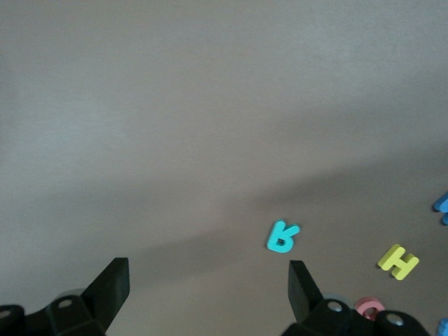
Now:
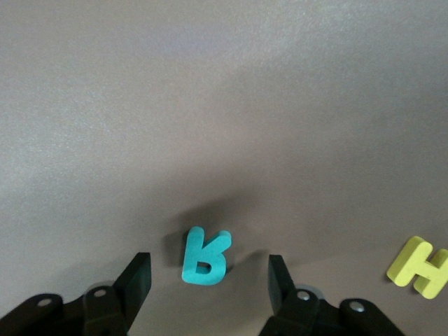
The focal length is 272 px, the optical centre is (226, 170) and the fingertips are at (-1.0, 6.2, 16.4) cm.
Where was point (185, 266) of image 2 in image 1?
[270, 239]
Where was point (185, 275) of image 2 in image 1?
[269, 245]
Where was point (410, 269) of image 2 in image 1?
[391, 261]
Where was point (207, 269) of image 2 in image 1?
[281, 243]
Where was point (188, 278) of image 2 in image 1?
[271, 247]
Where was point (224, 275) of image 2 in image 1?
[291, 248]
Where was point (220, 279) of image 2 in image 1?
[288, 250]
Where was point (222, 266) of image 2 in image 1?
[291, 243]
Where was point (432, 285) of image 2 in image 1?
[401, 272]
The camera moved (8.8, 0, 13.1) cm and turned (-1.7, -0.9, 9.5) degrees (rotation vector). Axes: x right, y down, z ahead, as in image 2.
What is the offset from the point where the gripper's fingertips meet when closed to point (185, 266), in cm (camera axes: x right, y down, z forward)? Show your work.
Same point in image 1: (270, 239)
Lens distortion: small
Corrected for the turn = (270, 239) rotated by (1.7, 0.9, -9.5) degrees = (284, 222)
Shift in x = 284 - 185 = 99 px
Pixels from centre = 284 - 226 = 58 px
Depth = (focal length · move right - pixels from centre · move ahead) / shift = (272 · 8.8 - 58 · 13.1) / 99 = (2393.6 - 759.8) / 99 = 1633.8 / 99 = 16.5 cm
Right of the camera = (x - centre x) · depth / focal length = (185 - 226) · 16.5 / 272 = -2.5 cm
Down from the camera = (y - centre y) · depth / focal length = (266 - 170) · 16.5 / 272 = 5.8 cm
Offset = (right, down, depth) - fingertips = (-2.5, 5.8, 16.5) - (-1.0, 6.2, 16.4) = (-1.5, -0.4, 0.1) cm
Is that point where the fingertips would close? yes
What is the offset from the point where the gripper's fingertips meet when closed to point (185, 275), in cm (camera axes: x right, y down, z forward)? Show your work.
Same point in image 1: (269, 245)
Lens distortion: small
Corrected for the turn = (269, 245) rotated by (1.7, 0.9, -9.5) degrees = (284, 228)
Shift in x = 284 - 185 = 99 px
Pixels from centre = 284 - 226 = 58 px
Depth = (focal length · move right - pixels from centre · move ahead) / shift = (272 · 8.8 - 58 · 13.1) / 99 = (2393.6 - 759.8) / 99 = 1633.8 / 99 = 16.5 cm
Right of the camera = (x - centre x) · depth / focal length = (185 - 226) · 16.5 / 272 = -2.5 cm
Down from the camera = (y - centre y) · depth / focal length = (275 - 170) · 16.5 / 272 = 6.4 cm
Offset = (right, down, depth) - fingertips = (-2.5, 6.4, 16.5) - (-1.0, 6.2, 16.4) = (-1.5, 0.2, 0.1) cm
Is that point where the fingertips would close? yes
